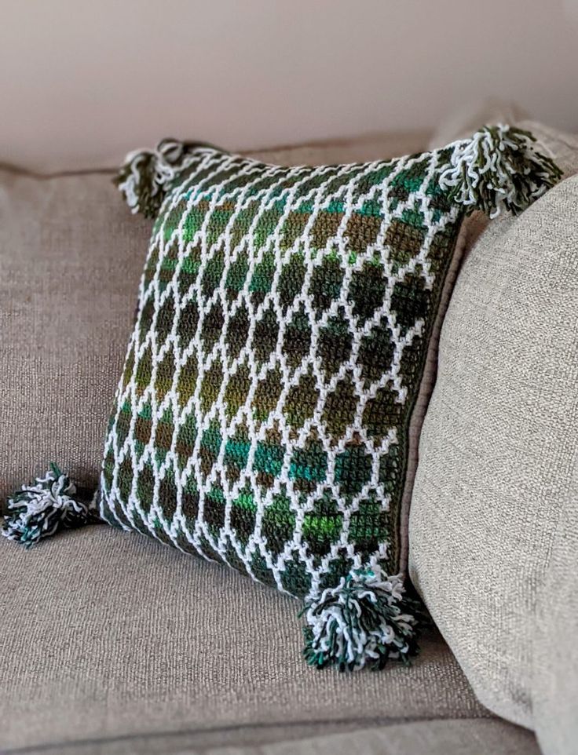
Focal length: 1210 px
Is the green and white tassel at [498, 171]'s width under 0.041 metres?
No.
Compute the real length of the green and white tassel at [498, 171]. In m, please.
0.12 metres.
